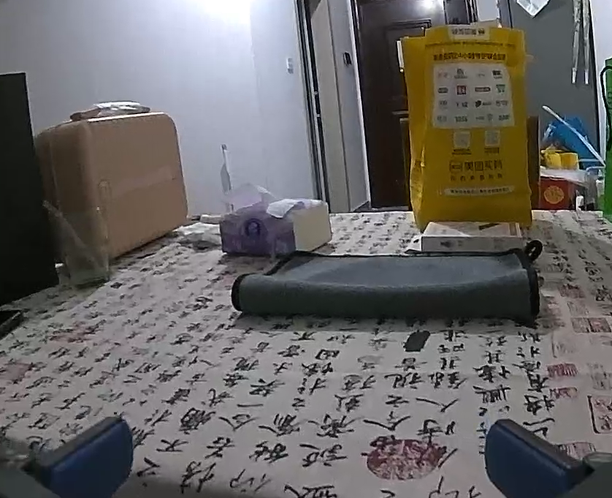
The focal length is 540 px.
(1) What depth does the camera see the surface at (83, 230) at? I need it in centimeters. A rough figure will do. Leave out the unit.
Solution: 74
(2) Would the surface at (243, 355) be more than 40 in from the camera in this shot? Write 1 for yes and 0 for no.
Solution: 0
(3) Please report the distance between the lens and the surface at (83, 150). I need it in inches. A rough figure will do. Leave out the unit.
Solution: 30
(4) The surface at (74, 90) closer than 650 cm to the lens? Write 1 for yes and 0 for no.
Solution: 1
